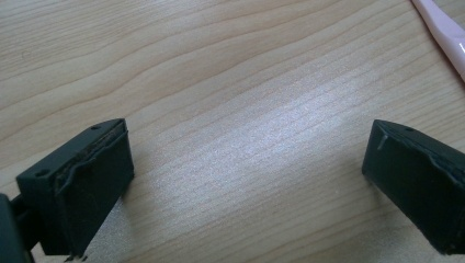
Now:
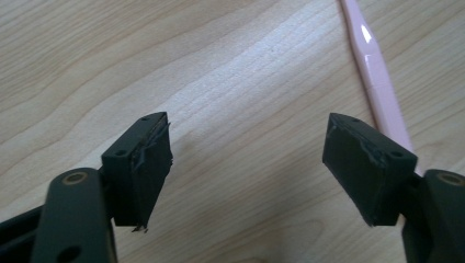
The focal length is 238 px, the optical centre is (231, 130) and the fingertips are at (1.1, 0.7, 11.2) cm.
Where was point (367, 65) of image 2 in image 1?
[457, 48]
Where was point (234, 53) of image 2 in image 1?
[303, 34]
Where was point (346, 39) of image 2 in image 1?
[424, 31]
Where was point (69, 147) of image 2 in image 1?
[115, 103]
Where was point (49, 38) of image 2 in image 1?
[123, 7]
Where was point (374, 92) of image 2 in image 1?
out of view
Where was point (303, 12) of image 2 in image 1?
[373, 7]
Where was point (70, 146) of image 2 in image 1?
[117, 102]
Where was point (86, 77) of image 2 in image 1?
[150, 40]
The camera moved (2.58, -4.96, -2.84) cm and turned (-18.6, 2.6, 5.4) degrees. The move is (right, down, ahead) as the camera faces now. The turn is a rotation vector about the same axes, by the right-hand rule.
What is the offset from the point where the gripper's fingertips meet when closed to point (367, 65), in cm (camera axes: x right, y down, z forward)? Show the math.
Match in image 1: (457, 48)
Lens distortion: small
Without the rotation = (457, 48) rotated by (18.6, -2.6, -5.4) degrees = (467, -73)
Parallax in y = -73 - 65 = -138 px
Pixels from centre = -73 - 130 = -203 px
Depth = (focal length * move down - pixels from centre * move ahead) / parallax = (238 * (-4.96) - (-203) * (-2.84)) / (-138) = (-1180.48 - 576.52) / (-138) = -1757 / (-138) = 12.7 cm
Right of the camera = (x - centre x) * depth / focal length = (367 - 231) * 12.7 / 238 = 7.3 cm
Down from the camera = (y - centre y) * depth / focal length = (65 - 130) * 12.7 / 238 = -3.5 cm
From the fingertips = (right, down, depth) - fingertips = (7.3, -3.5, 12.7) - (1.1, 0.7, 11.2) = (6.2, -4.2, 1.5) cm
Is that point where the fingertips would close? no
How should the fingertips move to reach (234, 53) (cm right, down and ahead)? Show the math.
Match in image 1: (303, 34)
Lens distortion: small
Without the rotation = (303, 34) rotated by (18.6, -2.6, -5.4) degrees = (291, -79)
Parallax in y = -79 - 53 = -132 px
Pixels from centre = -79 - 130 = -209 px
Depth = (focal length * move down - pixels from centre * move ahead) / parallax = (238 * (-4.96) - (-209) * (-2.84)) / (-132) = (-1180.48 - 593.56) / (-132) = -1774.04 / (-132) = 13.4 cm
Right of the camera = (x - centre x) * depth / focal length = (234 - 231) * 13.4 / 238 = 0.2 cm
Down from the camera = (y - centre y) * depth / focal length = (53 - 130) * 13.4 / 238 = -4.3 cm
From the fingertips = (right, down, depth) - fingertips = (0.2, -4.3, 13.4) - (1.1, 0.7, 11.2) = (-0.9, -5.0, 2.2) cm
Is that point where the fingertips would close? no
